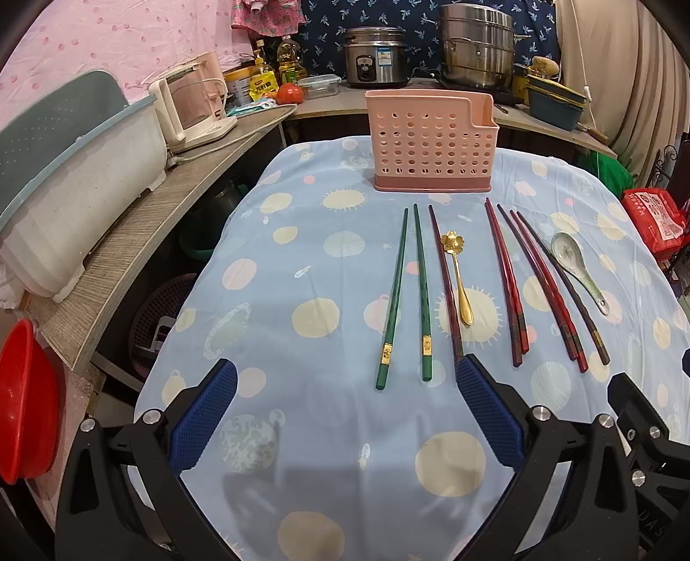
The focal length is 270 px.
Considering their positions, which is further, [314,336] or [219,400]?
[314,336]

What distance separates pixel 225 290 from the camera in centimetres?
28.9

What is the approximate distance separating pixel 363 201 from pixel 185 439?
1.164ft

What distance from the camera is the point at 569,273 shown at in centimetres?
24.2

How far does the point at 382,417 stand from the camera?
0.184m

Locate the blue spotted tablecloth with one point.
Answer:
[300, 266]

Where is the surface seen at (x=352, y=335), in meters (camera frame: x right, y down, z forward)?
(0.006, 0.049, 0.238)

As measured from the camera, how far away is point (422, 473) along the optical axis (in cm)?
15.0

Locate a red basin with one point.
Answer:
(19, 402)

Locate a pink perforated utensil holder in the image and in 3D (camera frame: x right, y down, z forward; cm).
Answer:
(432, 141), at (11.6, -18.6, 31.3)

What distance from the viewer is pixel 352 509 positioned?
0.454 feet

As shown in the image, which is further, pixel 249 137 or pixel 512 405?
pixel 249 137

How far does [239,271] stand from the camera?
1.009 ft

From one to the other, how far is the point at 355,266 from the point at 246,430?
19.7 centimetres

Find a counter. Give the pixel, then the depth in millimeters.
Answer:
(124, 239), 304 millimeters

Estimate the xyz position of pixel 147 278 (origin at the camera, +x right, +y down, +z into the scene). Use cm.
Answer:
(-52.6, -0.4, 57.8)

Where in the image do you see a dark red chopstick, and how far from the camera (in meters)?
[445, 280], 0.262 meters

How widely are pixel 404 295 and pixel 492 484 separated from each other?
19.0 centimetres

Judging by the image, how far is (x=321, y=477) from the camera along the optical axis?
15.6 cm

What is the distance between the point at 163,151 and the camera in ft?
1.260

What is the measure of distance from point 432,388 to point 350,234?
204 millimetres

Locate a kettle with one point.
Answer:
(195, 108)

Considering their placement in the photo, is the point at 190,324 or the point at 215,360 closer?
the point at 215,360
